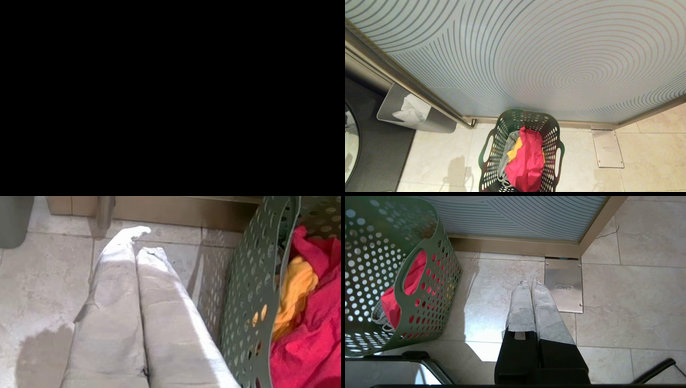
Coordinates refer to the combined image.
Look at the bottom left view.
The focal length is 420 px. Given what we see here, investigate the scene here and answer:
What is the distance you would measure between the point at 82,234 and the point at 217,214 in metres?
0.24

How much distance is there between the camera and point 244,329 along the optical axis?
58.5 centimetres

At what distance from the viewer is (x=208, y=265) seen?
30.30 inches

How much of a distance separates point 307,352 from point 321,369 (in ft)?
0.09

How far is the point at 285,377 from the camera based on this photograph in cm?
61.0

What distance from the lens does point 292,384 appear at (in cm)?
60.8

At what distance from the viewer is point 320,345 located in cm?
59.9

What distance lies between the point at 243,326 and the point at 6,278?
15.76 inches

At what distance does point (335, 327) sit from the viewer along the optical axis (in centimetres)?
60.3

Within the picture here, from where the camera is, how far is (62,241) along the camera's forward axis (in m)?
0.73

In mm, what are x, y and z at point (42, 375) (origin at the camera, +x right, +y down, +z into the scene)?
(-209, 136, 661)

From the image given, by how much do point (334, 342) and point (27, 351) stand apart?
0.45 metres

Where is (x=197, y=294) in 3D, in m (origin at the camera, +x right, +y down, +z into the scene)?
(0.043, 0.004, 0.752)

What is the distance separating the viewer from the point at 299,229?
724mm

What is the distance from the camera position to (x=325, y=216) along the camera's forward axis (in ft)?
2.31

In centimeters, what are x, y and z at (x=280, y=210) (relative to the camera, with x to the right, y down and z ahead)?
(13.1, -10.1, 53.9)

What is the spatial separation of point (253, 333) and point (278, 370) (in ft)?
0.30
